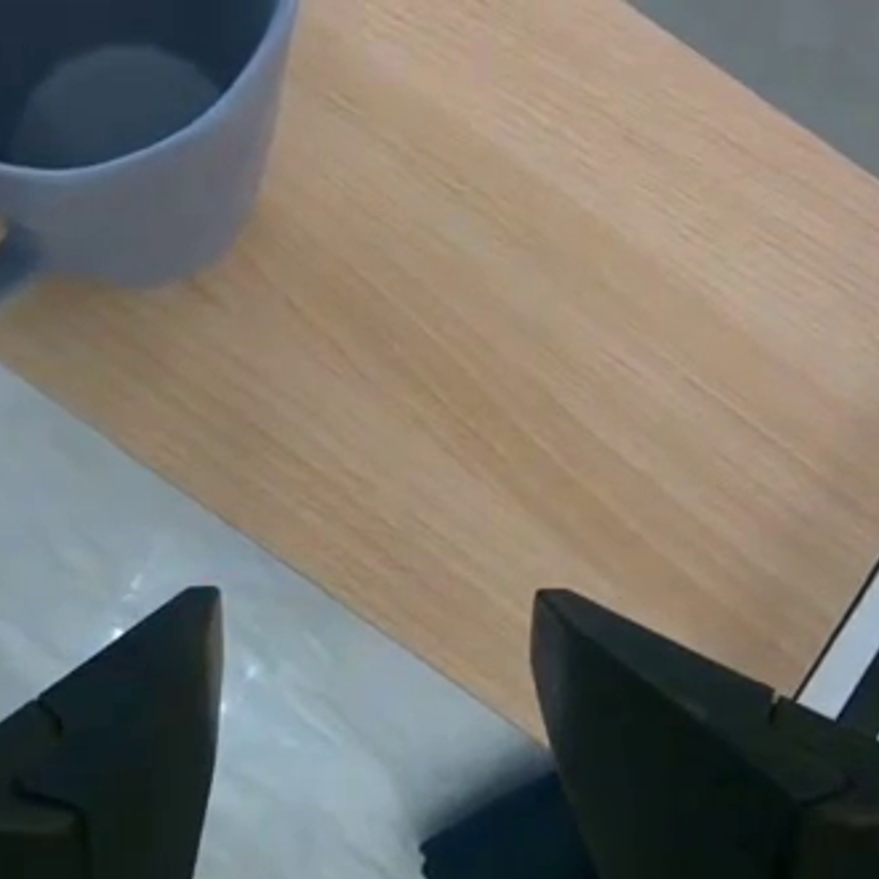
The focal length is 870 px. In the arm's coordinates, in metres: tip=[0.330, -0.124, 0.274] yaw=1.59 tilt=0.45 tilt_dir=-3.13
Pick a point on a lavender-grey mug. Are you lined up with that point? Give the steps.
Lavender-grey mug: at (59, 107)
Going straight down, the gripper lands at: (350, 587)
Gap right in the picture ≈ -0.080 m
Gap up in the picture ≈ 0.132 m
Picture right, in the arm's axes = (cos(yaw), sin(yaw)) = (cos(1.59), sin(1.59)) = (-0.019, 1.000)
Picture up, in the arm's axes = (-sin(yaw), cos(yaw)) = (-1.000, -0.019)
Move = gap right * picture right + gap up * picture up = -0.080 * (-0.019, 1.000) + 0.132 * (-1.000, -0.019) = (-0.130, -0.083) m
New position = tip + move = (0.330, -0.124) + (-0.130, -0.083) = (0.200, -0.207) m
Distance to move = sqrt((-0.130)^2 + (-0.083)^2) = 0.154 m
Lined up (within 0.02 m)? 0.154 >= 0.02, so no
